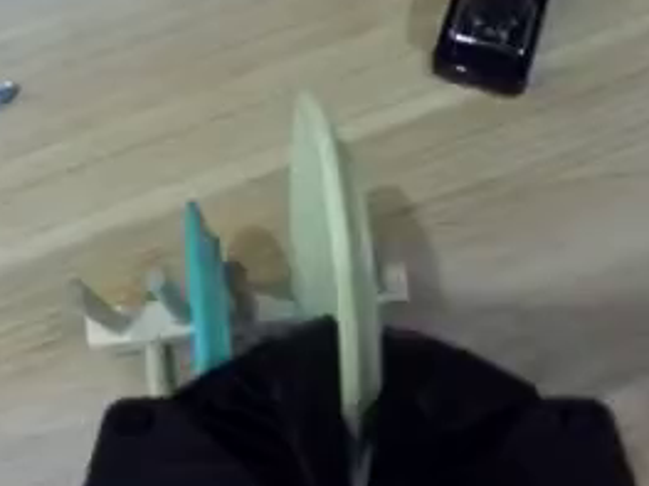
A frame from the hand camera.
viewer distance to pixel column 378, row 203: 37.8 centimeters
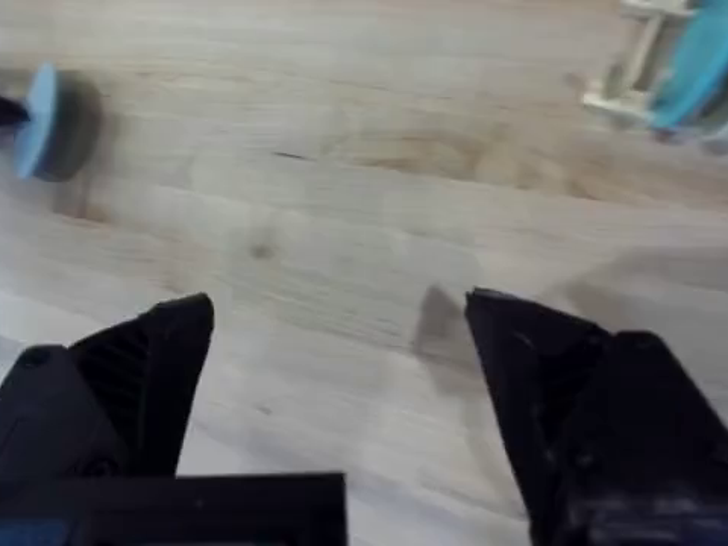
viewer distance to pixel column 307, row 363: 44.4 centimeters
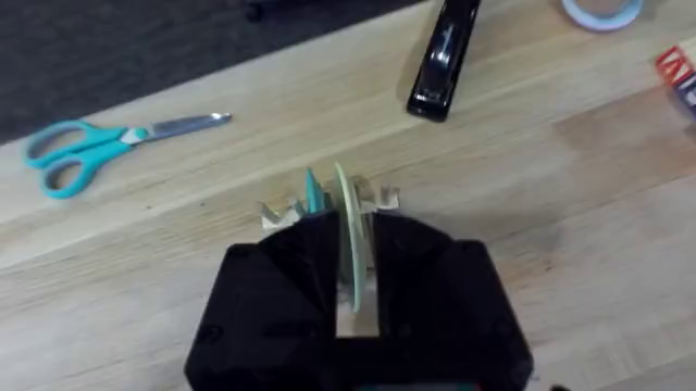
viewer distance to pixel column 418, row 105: 39.1 centimeters
